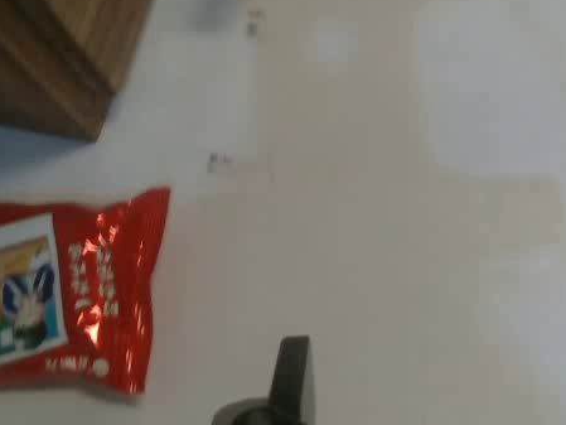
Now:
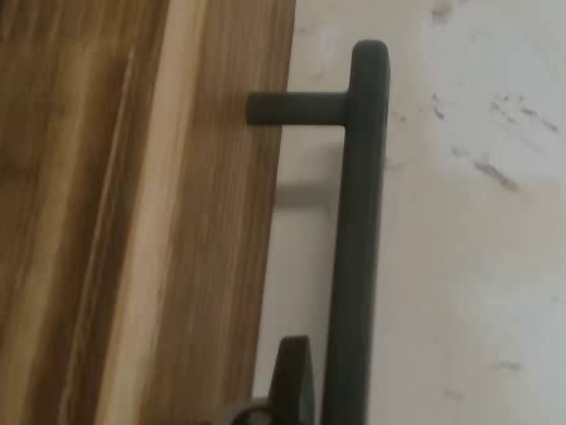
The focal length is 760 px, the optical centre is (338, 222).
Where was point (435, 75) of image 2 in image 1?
out of view
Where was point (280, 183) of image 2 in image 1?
out of view
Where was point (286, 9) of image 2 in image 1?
out of view
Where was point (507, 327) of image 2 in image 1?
out of view
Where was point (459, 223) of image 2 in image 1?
out of view
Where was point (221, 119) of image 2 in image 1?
out of view
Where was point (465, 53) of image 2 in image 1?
out of view
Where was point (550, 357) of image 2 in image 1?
out of view
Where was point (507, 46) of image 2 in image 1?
out of view
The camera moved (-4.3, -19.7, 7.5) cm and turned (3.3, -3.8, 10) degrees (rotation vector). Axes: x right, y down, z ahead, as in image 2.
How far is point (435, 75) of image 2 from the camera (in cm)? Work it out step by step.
Same point in image 1: out of view, so can't triangulate
Depth by eye ≈ 36.7 cm
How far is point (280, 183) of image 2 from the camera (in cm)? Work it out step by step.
Same point in image 1: out of view, so can't triangulate
Depth by eye ≈ 36.1 cm
